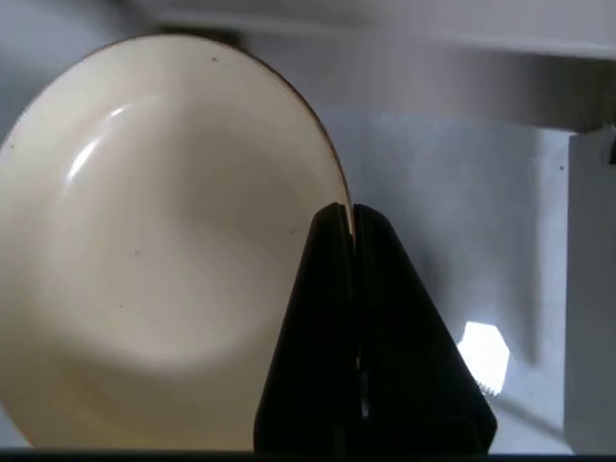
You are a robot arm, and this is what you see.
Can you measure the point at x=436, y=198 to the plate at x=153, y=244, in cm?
52.4 centimeters
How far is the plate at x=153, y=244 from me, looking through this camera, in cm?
16.1 centimeters
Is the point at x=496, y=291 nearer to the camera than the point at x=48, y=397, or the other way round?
The point at x=48, y=397
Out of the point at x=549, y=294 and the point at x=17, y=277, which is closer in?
The point at x=17, y=277
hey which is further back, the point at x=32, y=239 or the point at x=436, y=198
The point at x=436, y=198
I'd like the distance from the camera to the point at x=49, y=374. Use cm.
14.8 centimeters
